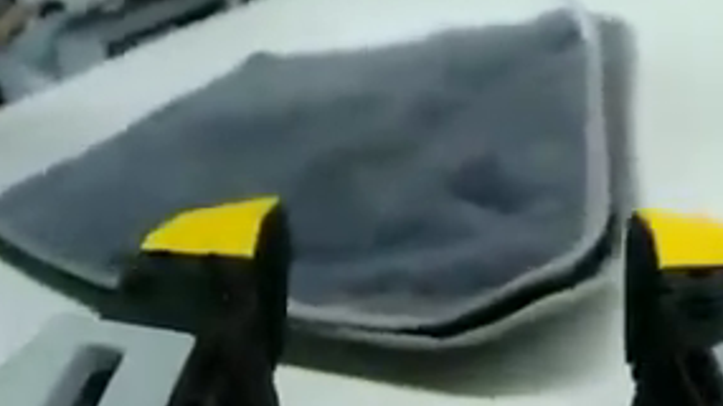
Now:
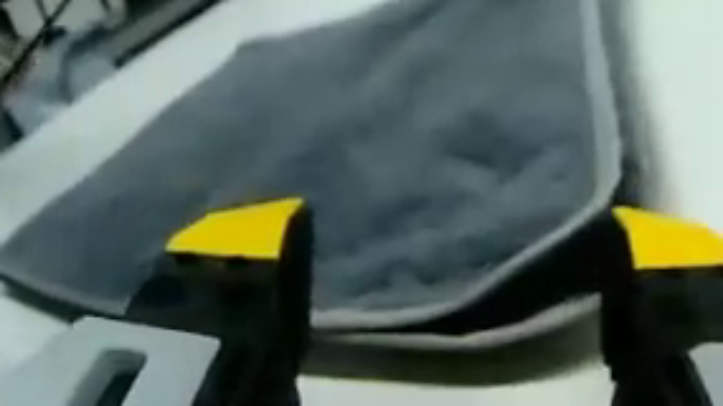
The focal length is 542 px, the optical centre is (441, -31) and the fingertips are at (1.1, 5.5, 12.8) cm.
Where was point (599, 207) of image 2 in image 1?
[585, 250]
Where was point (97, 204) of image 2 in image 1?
[88, 184]
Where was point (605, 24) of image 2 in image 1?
[604, 89]
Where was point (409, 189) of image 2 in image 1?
[407, 210]
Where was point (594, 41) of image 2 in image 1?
[593, 103]
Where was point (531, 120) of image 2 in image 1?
[529, 163]
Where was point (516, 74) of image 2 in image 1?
[515, 121]
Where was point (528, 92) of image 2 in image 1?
[527, 138]
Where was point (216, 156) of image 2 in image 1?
[218, 157]
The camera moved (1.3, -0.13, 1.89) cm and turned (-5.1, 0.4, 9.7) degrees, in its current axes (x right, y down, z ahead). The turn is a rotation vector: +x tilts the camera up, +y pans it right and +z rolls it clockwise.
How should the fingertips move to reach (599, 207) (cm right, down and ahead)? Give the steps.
Same point in image 1: (585, 250)
Lens distortion: too large to triangulate
Depth ≈ 12.2 cm
Right of the camera ≈ 3.9 cm
Down from the camera ≈ 5.9 cm
From the fingertips = (right, down, depth) - fingertips = (3.9, 5.9, 12.2) - (1.1, 5.5, 12.8) = (2.8, 0.4, -0.6) cm
Between the fingers? maybe
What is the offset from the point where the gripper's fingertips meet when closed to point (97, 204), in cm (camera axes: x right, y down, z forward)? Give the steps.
Same point in image 1: (88, 184)
Lens distortion: too large to triangulate
Depth ≈ 25.0 cm
Right of the camera ≈ -20.3 cm
Down from the camera ≈ 13.9 cm
From the fingertips = (right, down, depth) - fingertips = (-20.3, 13.9, 25.0) - (1.1, 5.5, 12.8) = (-21.4, 8.4, 12.2) cm
Between the fingers? no
